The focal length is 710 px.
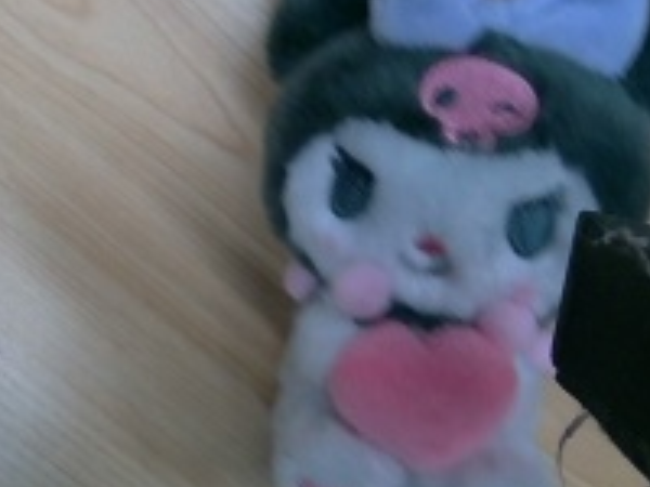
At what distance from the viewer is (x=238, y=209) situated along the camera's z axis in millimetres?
163

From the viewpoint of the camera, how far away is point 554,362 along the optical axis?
9.9 centimetres

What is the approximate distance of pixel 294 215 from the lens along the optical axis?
13.2 centimetres

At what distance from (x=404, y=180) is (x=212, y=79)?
0.06m

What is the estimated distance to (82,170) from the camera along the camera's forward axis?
15.4 centimetres

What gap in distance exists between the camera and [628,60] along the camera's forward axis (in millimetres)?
150

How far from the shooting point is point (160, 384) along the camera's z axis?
16.1 centimetres

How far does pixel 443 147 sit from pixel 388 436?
2.01 inches

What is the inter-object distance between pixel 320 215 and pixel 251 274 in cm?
4.0

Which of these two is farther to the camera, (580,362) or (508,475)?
(508,475)

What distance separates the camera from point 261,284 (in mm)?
165

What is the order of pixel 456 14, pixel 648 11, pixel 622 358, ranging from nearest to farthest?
1. pixel 622 358
2. pixel 456 14
3. pixel 648 11

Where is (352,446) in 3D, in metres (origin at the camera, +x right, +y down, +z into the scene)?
(0.004, 0.036, 0.128)

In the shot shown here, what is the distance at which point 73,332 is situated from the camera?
155 mm

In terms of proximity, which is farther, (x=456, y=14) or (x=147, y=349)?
(x=147, y=349)

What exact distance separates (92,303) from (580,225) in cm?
10.6

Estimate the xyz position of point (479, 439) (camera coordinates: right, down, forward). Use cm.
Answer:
(2.6, 3.4, 12.9)

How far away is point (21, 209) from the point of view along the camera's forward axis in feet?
0.49

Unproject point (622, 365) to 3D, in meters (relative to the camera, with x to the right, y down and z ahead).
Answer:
(0.033, 0.014, 0.088)

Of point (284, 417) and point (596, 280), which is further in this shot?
point (284, 417)

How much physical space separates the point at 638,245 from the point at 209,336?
0.10 m

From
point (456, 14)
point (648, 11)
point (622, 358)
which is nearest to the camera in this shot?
point (622, 358)
